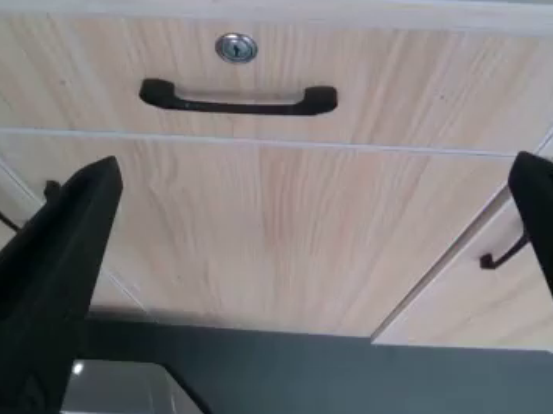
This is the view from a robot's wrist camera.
The actual distance between the surface at (81,105) and the surface at (494,103) is close to 0.29 m.
The surface at (19,103) has a depth from the camera of 0.36 m.
Of the surface at (81,105) and the surface at (50,249), the camera is closer to the surface at (50,249).
Ranking the surface at (70,277) and the surface at (494,103) by depth, the farther comes out as the surface at (494,103).
The distance from the camera to the surface at (391,134) is 0.39 m.
The distance between the lens and the surface at (276,84) is 0.33 m.
